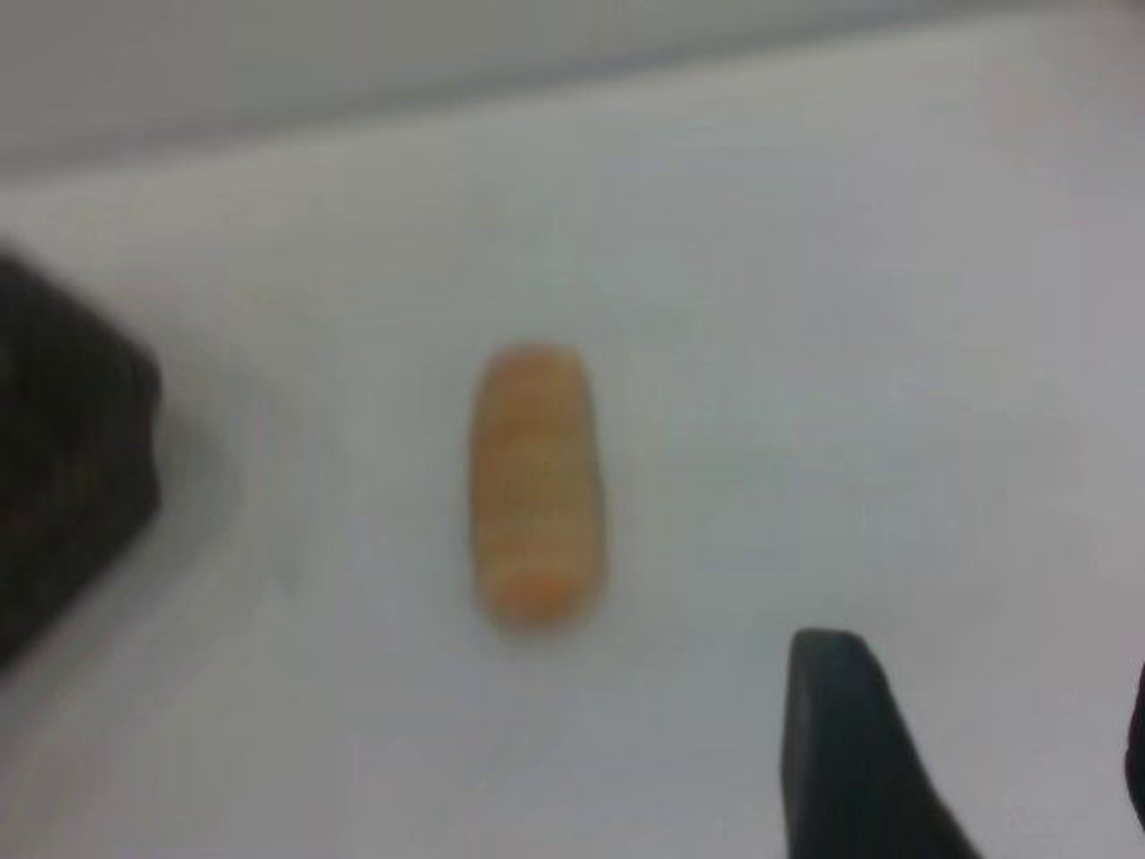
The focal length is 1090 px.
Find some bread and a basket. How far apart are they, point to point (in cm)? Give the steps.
Bread: pixel (534, 480), depth ≈ 50.1 cm
Basket: pixel (63, 466), depth ≈ 51.2 cm
Gap across the image ≈ 22.0 cm
Depth gap = 51.2 - 50.1 = 1.1 cm
Total distance = sqrt(gap across the image^2 + depth gap^2) = sqrt(22.0^2 + 1.1^2) = 22.0 cm
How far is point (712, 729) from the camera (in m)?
0.461
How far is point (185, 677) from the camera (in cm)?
52.3
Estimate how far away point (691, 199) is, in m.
0.641
